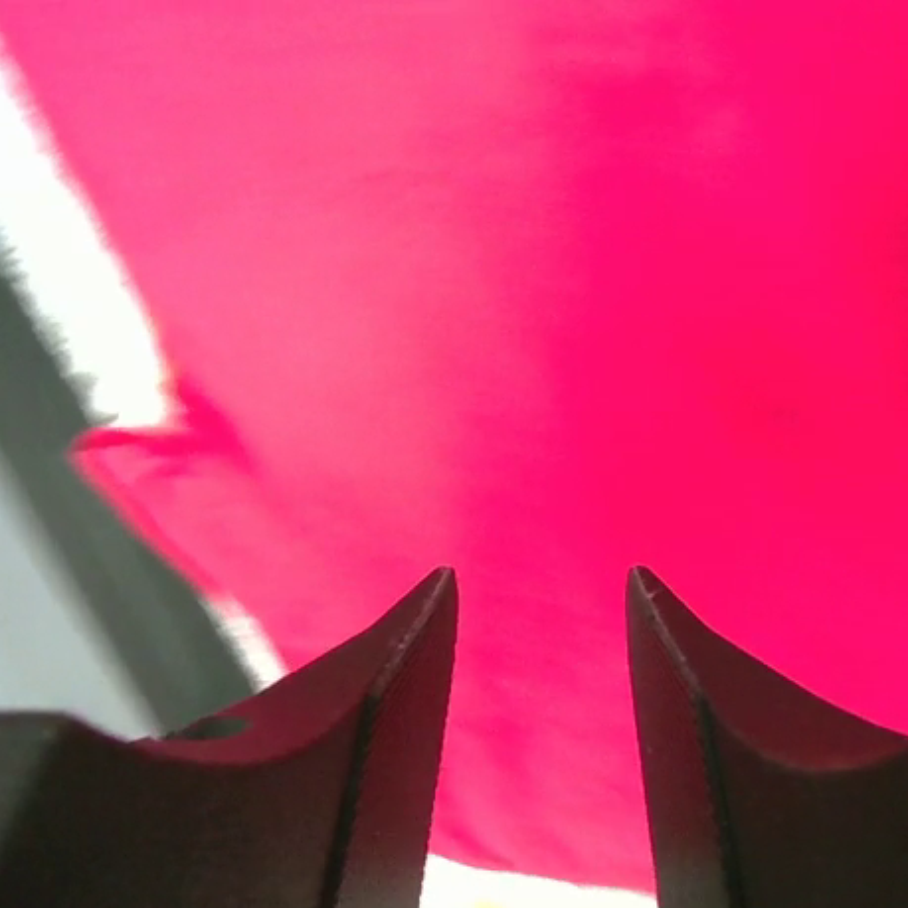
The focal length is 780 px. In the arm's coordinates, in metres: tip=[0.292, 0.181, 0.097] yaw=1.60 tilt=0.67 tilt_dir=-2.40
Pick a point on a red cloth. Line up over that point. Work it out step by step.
Red cloth: pixel (768, 301)
Where the gripper would land: (677, 456)
Error right in the image ≈ 0.021 m
Error up in the image ≈ 0.043 m
Image right, in the arm's axes = (cos(yaw), sin(yaw)) = (cos(1.60), sin(1.60)) = (-0.029, 1.000)
Image up, in the arm's axes = (-sin(yaw), cos(yaw)) = (-1.000, -0.029)
Move = error right × image right + error up × image up = 0.021 × (-0.029, 1.000) + 0.043 × (-1.000, -0.029) = (-0.044, 0.020) m
New position = tip + move = (0.292, 0.181) + (-0.044, 0.020) = (0.248, 0.201) m
Length of the move = √((-0.044)² + 0.020²) = 0.048 m
Lined up already (within 0.02 m)? 0.048 ≥ 0.02, so no
